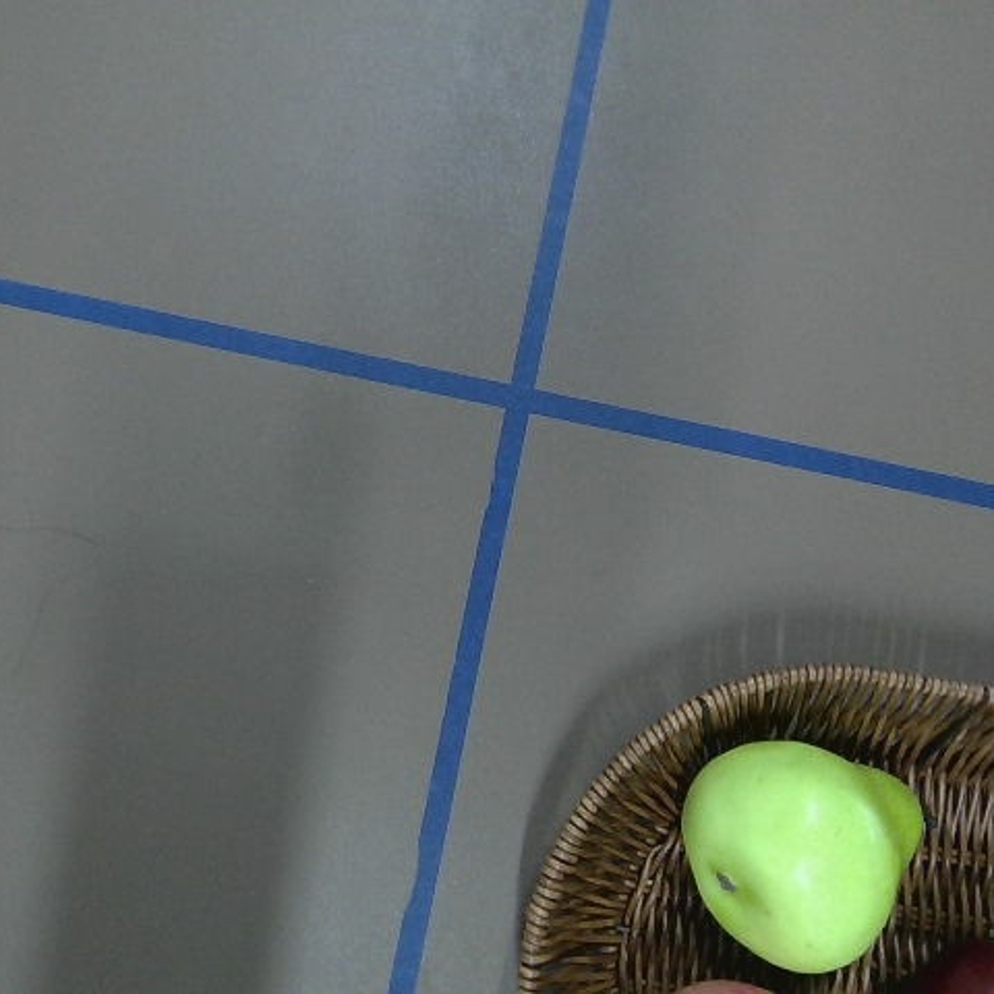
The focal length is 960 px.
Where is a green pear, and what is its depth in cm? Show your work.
Pixel: (802, 837)
Edges: (750, 950), (829, 752)
Size in the image = √((829 − 750)² + (950 − 752)²) = 213 px
Physical size ≈ 7.3 cm
Depth = focal length × physical size / size in the image = 960 × 7.3 / 213 = 32.9 cm
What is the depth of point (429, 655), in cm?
38.3
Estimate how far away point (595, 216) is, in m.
0.41
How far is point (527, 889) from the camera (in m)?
0.38
